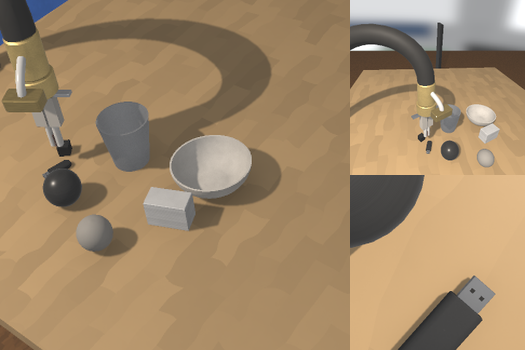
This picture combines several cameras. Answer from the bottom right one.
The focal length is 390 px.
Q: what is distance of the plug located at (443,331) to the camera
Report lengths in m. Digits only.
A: 0.172
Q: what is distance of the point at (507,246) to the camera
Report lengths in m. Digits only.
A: 0.181
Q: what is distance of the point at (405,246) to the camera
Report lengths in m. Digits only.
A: 0.178
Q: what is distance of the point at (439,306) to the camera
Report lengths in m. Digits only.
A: 0.173
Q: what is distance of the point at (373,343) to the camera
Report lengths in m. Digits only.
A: 0.181
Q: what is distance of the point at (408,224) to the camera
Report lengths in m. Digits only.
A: 0.178
